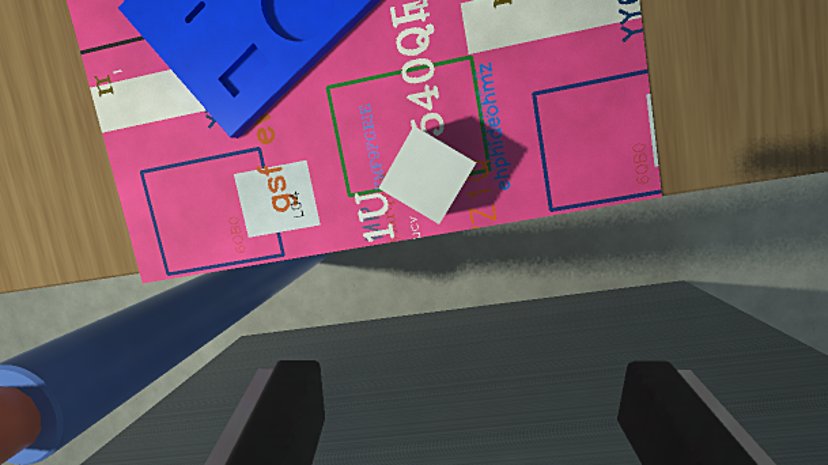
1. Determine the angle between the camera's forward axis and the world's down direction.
11°
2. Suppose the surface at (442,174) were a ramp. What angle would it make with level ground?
0°
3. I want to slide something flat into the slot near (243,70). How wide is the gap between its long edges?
2 cm
